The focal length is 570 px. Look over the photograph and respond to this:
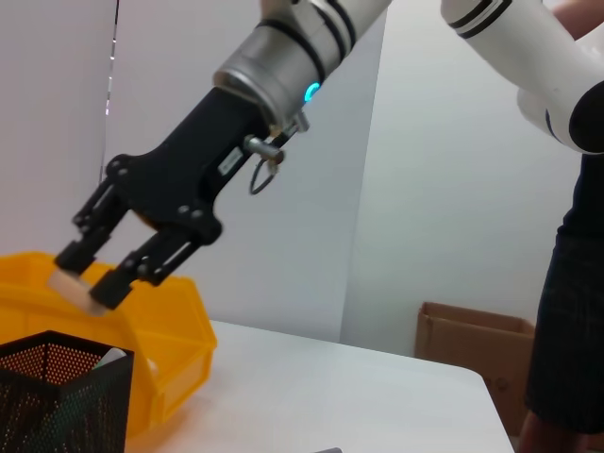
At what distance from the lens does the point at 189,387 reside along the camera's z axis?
0.518m

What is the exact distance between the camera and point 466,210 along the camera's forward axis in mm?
2623

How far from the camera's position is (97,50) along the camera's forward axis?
2.770 feet

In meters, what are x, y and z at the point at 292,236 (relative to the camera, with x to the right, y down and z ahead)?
(-0.006, 0.011, 0.873)

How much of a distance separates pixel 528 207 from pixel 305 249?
2016 millimetres

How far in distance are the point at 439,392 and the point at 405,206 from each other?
200.5 cm

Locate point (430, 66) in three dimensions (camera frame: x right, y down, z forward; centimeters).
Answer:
(60.4, -72.9, 258.8)

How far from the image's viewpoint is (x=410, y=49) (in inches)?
102.08

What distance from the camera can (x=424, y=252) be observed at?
2.653 meters

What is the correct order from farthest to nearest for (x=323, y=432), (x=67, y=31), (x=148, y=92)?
(x=148, y=92)
(x=67, y=31)
(x=323, y=432)

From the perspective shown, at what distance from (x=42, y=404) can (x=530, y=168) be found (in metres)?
2.584

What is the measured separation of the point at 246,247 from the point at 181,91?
258 mm

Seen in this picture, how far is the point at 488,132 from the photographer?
2.589 m

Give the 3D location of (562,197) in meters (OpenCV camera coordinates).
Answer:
(1.185, -0.141, 2.585)

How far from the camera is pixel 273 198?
0.872 metres

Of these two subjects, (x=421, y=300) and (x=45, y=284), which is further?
(x=421, y=300)

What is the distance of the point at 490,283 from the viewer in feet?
8.657

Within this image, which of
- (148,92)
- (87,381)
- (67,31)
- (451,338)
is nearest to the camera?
(87,381)

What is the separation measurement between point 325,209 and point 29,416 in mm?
588

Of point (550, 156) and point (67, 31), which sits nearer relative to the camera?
point (67, 31)

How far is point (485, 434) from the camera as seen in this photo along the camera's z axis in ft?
1.931

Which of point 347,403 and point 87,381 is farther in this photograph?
point 347,403

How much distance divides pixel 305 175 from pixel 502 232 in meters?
1.984
